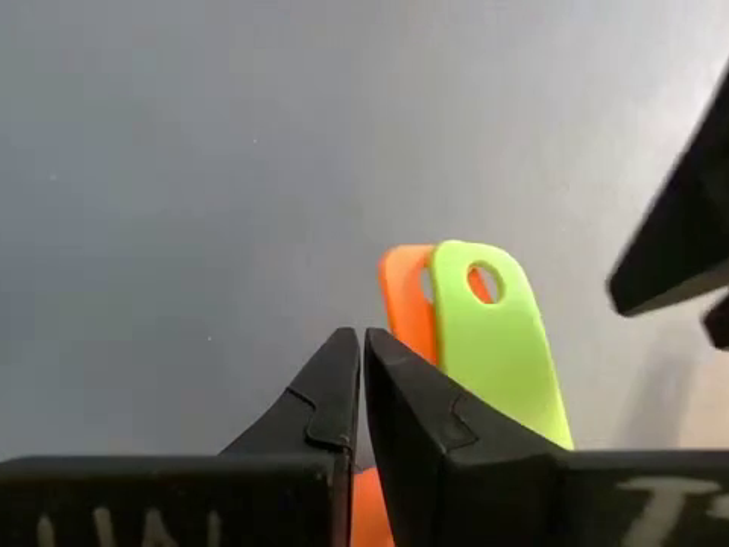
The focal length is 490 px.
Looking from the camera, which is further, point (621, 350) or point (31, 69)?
point (621, 350)

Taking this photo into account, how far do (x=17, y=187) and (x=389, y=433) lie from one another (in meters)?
0.107

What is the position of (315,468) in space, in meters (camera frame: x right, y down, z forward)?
(-0.004, 0.014, 0.037)

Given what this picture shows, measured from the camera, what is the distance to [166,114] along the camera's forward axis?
0.135 metres

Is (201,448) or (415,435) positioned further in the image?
(201,448)

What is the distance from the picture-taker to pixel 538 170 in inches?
8.01

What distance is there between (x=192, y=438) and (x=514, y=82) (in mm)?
173

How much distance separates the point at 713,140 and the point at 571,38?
0.135 meters

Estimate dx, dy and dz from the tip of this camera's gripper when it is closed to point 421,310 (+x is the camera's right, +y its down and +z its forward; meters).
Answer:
(0.013, -0.010, 0.012)

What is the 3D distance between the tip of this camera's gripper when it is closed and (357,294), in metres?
0.053

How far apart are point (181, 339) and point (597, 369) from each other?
0.547ft

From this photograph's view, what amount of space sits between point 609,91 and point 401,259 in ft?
0.522

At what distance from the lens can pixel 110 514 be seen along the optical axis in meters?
0.035

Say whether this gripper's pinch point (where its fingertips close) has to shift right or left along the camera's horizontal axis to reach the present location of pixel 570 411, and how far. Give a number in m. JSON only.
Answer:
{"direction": "right", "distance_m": 0.080}

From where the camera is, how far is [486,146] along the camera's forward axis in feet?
0.626

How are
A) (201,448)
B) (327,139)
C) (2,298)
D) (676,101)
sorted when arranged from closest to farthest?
(2,298) → (201,448) → (327,139) → (676,101)

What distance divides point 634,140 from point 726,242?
148 millimetres

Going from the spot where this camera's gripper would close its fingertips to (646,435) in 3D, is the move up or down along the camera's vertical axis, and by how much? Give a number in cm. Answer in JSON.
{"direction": "down", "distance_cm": 5.1}

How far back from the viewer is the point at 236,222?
14.3cm

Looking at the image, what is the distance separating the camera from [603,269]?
0.218m

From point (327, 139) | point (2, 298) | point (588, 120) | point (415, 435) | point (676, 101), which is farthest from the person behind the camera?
point (676, 101)

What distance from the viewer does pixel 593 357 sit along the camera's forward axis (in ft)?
0.695

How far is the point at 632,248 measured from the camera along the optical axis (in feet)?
0.408

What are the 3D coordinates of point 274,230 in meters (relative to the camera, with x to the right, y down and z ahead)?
(-0.027, -0.013, 0.149)

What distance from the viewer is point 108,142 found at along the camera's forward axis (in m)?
0.127

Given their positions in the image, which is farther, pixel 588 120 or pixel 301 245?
pixel 588 120

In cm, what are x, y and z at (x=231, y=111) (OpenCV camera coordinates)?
(-3.9, -4.8, 14.4)
